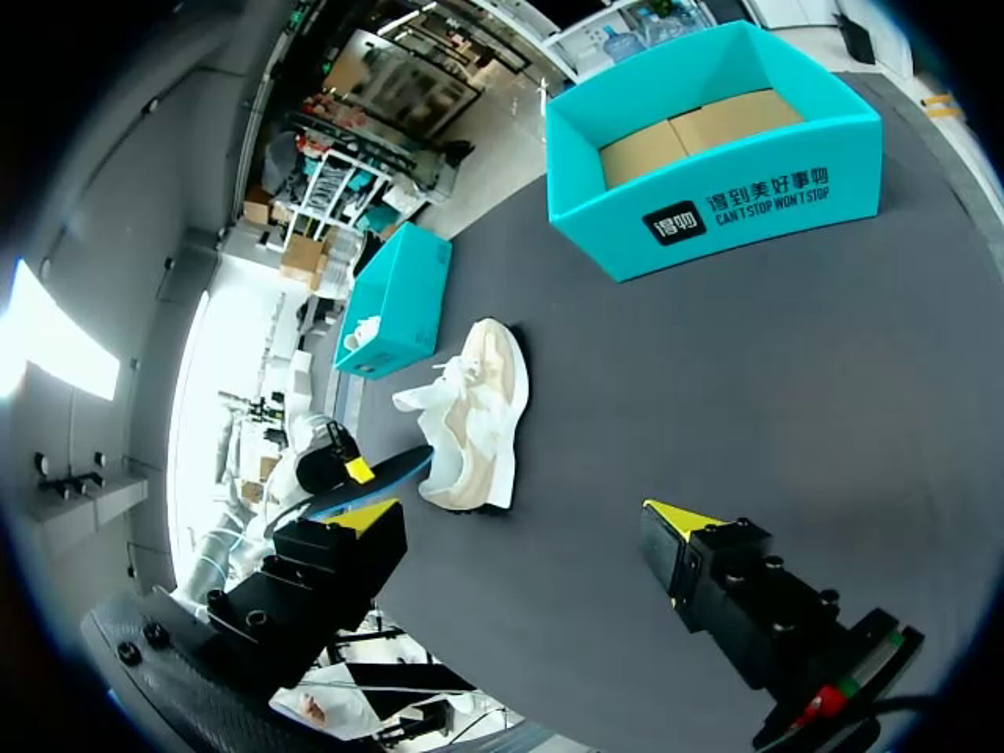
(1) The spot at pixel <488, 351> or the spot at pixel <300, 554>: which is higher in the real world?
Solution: spot at pixel <300, 554>
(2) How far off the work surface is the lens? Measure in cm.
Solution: 33.4
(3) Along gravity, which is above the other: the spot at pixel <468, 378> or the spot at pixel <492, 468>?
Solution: spot at pixel <468, 378>
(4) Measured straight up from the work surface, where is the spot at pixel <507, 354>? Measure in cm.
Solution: 3.8
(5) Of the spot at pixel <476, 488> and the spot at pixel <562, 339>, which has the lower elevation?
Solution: spot at pixel <562, 339>
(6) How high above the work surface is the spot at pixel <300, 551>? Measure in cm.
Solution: 32.2
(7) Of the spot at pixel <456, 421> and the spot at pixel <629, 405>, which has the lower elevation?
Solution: spot at pixel <629, 405>
